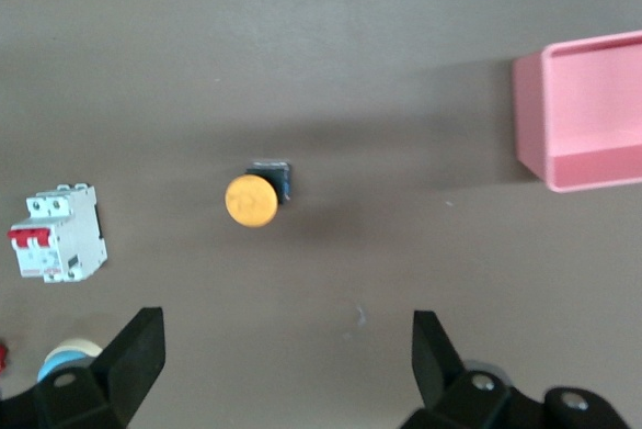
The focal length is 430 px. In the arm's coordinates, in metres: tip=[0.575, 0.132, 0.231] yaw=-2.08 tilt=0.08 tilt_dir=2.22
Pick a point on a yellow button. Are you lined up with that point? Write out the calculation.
Yellow button: pixel (254, 200)
Spot straight below the gripper: (313, 185)
Gap right in the picture ≈ -0.041 m
Gap up in the picture ≈ 0.008 m, ignoring height (the point only appears below the landing spot because of the viewpoint)
Picture right, in the arm's axes = (cos(yaw), sin(yaw)) = (cos(-2.08), sin(-2.08)) = (-0.487, -0.873)
Picture up, in the arm's axes = (-sin(yaw), cos(yaw)) = (0.873, -0.487)
Move = gap right * picture right + gap up * picture up = -0.041 * (-0.487, -0.873) + 0.008 * (0.873, -0.487) = (0.027, 0.032) m
Goal = tip + move = (0.575, 0.132) + (0.027, 0.032) = (0.602, 0.164) m
Length of the move = sqrt(0.027^2 + 0.032^2) = 0.042 m
Lined up (within 0.02 m)? 0.042 >= 0.02, so no
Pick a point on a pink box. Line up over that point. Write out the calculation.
Pink box: pixel (608, 169)
Spot straight below the gripper: (313, 185)
Gap right in the picture ≈ 0.240 m
Gap up in the picture ≈ 0.022 m
Picture right, in the arm's axes = (cos(yaw), sin(yaw)) = (cos(-2.08), sin(-2.08)) = (-0.487, -0.873)
Picture up, in the arm's axes = (-sin(yaw), cos(yaw)) = (0.873, -0.487)
Move = gap right * picture right + gap up * picture up = 0.240 * (-0.487, -0.873) + 0.022 * (0.873, -0.487) = (-0.098, -0.220) m
Goal = tip + move = (0.575, 0.132) + (-0.098, -0.220) = (0.477, -0.088) m
Length of the move = sqrt((-0.098)^2 + (-0.220)^2) = 0.241 m
Already lined up (within 0.02 m)? 0.241 >= 0.02, so no
